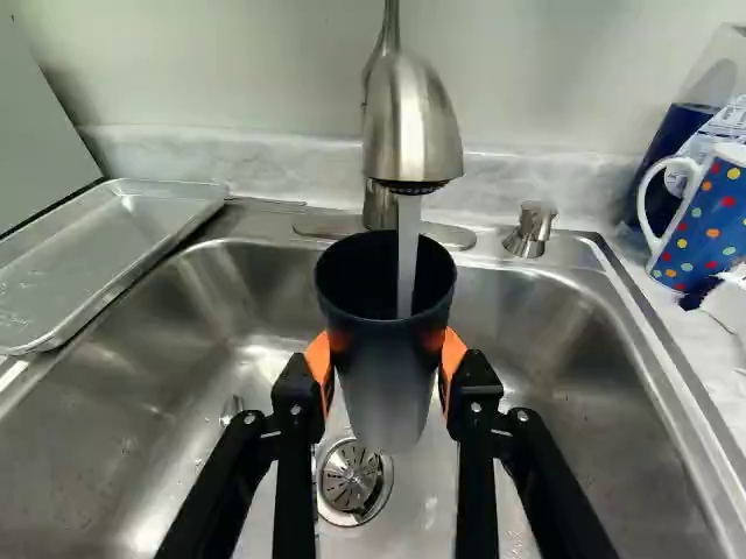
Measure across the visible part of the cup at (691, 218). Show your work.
True span ≈ 13.8 cm
Endpoints: (691, 158), (691, 289)
Span in the image = 289 - 158 = 131 px
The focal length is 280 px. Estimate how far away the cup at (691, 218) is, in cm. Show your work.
Depth = focal length × true span / span in the image = 280 × 13.8 / 131 = 29.5 cm
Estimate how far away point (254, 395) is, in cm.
43.6
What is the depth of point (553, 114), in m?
0.363
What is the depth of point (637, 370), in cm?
25.4
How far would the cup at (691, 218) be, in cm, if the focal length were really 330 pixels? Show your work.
Depth = focal length × true span / span in the image = 330 × 13.8 / 131 = 34.8 cm
